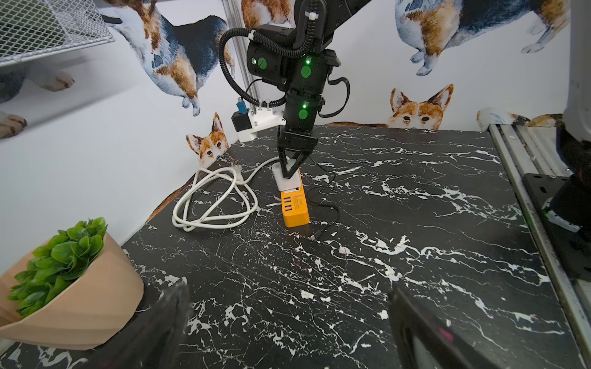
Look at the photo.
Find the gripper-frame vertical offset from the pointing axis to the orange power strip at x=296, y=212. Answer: 0.139 m down
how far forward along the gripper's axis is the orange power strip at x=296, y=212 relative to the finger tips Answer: 0.260 m
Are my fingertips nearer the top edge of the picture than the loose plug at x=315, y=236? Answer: no
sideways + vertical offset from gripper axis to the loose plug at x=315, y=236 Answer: 0.047 m right and 0.167 m down
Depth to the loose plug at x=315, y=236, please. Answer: 0.374 m
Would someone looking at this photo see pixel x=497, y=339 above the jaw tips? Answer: no
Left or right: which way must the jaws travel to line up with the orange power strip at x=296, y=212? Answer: right
